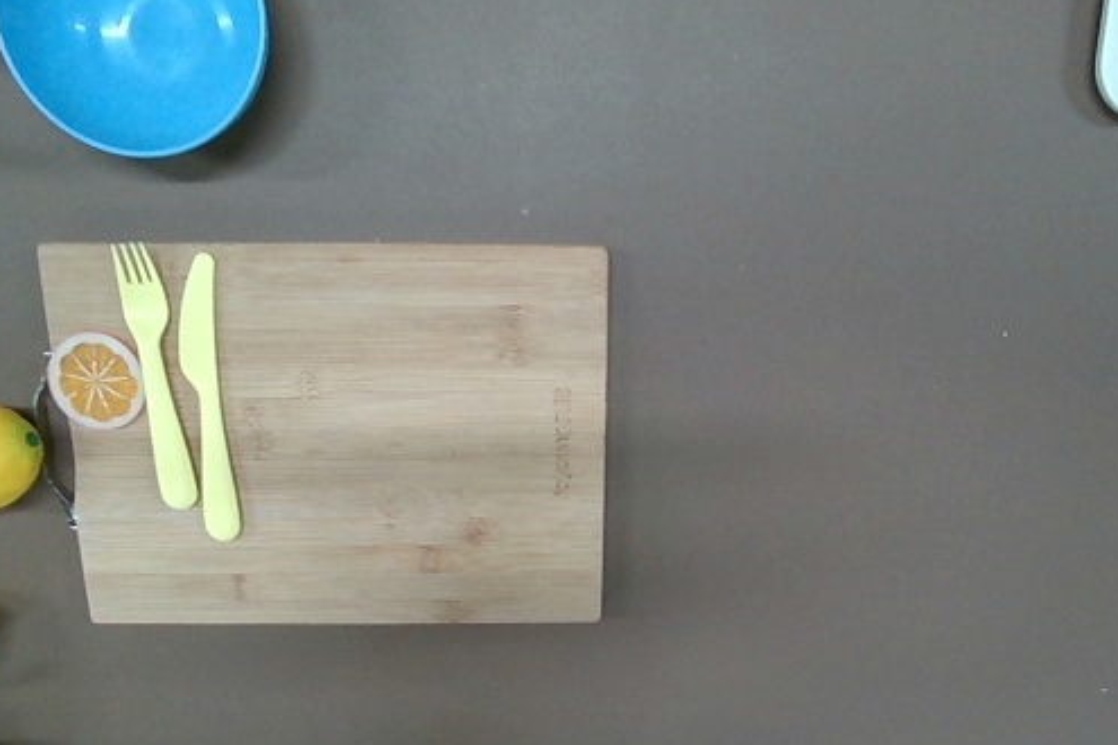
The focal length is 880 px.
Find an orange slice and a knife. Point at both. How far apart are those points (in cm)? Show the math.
Orange slice: at (93, 371), depth ~ 51.4 cm
Knife: at (199, 303), depth ~ 50.7 cm
Gap across the image ~ 7.7 cm
Depth gap = 51.4 - 50.7 = 0.7 cm
Total distance = sqrt(gap across the image**2 + depth gap**2) = sqrt(7.7**2 + 0.7**2) = 7.7 cm
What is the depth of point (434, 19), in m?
0.49
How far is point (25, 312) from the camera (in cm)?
51.9
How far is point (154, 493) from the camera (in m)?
0.54
